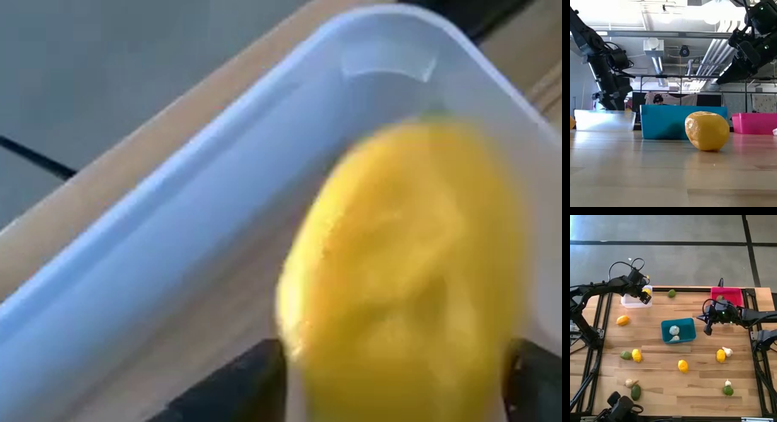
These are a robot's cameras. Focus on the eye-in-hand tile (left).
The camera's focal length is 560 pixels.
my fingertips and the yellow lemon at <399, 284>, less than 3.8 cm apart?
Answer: yes
